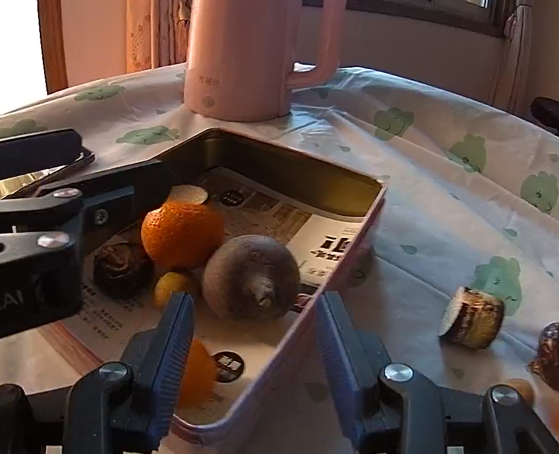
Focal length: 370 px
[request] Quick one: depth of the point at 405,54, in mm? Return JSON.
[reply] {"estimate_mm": 1476}
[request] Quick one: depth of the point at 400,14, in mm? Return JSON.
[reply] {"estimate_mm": 1336}
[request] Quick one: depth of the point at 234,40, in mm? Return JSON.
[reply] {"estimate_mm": 371}
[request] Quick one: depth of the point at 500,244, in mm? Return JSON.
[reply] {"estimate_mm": 262}
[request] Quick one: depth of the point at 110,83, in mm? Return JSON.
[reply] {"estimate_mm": 426}
